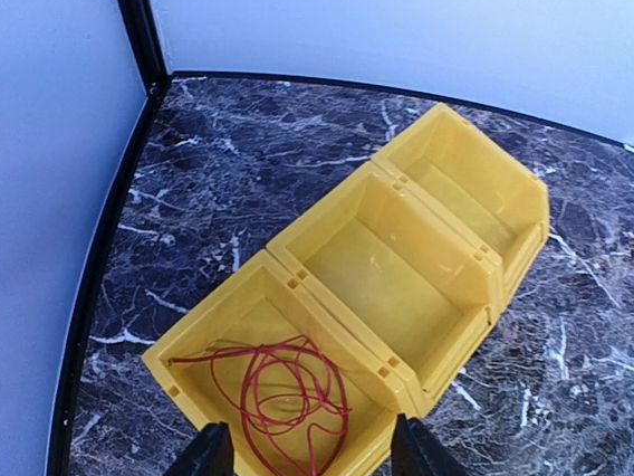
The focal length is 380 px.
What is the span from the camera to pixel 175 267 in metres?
0.35

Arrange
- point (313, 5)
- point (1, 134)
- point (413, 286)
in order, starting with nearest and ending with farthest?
point (1, 134) → point (413, 286) → point (313, 5)

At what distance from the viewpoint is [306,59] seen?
47.6 centimetres

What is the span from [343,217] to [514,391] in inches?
9.38

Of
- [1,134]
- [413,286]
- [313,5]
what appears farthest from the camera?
[313,5]

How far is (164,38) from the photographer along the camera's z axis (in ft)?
1.45

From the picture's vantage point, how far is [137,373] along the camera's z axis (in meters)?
0.30

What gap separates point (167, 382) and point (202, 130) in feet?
0.98

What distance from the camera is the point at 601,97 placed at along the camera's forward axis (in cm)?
45.6

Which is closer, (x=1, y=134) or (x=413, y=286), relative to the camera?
(x=1, y=134)

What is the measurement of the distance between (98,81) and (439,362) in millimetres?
448

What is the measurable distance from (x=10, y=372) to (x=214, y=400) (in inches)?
7.40

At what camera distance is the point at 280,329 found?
0.33 meters

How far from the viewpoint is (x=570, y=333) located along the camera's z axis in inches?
13.66

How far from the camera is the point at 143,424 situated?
281mm

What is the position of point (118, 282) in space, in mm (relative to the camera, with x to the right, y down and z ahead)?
(-191, 43, 335)

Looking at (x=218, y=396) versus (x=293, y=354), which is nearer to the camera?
(x=218, y=396)

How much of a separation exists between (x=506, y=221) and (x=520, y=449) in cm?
24.0

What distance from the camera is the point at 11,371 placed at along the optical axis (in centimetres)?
24.5

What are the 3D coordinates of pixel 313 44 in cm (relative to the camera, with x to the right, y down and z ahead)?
(-0.4, -24.9, 45.1)

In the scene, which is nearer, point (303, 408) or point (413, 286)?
point (303, 408)

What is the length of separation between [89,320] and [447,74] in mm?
530

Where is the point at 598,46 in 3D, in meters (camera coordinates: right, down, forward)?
(0.387, -0.259, 0.379)
